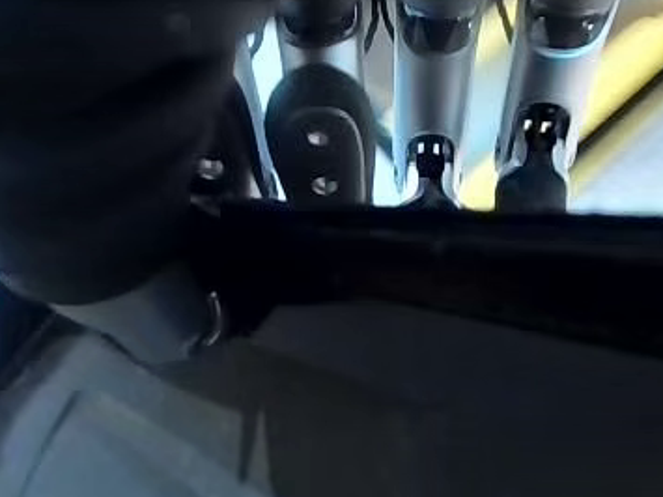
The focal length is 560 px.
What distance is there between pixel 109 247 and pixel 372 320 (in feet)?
0.146

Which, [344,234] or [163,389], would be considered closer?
[344,234]

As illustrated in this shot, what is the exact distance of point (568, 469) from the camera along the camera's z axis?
0.081 meters

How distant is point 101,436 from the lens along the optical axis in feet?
0.419

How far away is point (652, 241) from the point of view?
0.072m

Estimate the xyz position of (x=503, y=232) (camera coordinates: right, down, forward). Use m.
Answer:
(0.024, -0.002, 0.077)

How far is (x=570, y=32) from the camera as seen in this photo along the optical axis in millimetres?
107

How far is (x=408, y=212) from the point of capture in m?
0.087

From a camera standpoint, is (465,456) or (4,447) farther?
(4,447)

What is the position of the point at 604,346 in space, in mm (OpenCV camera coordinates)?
(41, 15, 81)

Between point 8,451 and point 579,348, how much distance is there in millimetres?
139

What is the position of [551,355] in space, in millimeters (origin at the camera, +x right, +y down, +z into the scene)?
(35, 17, 87)

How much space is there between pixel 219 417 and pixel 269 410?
1.1 cm

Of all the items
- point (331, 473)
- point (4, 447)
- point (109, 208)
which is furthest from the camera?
point (4, 447)

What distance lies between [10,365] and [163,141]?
0.115 m

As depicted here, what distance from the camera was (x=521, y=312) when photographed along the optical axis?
0.085 metres

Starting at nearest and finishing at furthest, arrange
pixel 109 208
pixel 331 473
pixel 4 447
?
pixel 109 208 < pixel 331 473 < pixel 4 447

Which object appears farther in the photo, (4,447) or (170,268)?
(4,447)

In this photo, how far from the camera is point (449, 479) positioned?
0.293ft

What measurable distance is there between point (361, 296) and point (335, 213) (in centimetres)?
1.8

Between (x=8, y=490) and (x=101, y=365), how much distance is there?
49 mm

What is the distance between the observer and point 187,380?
117 millimetres

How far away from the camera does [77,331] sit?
0.126 m
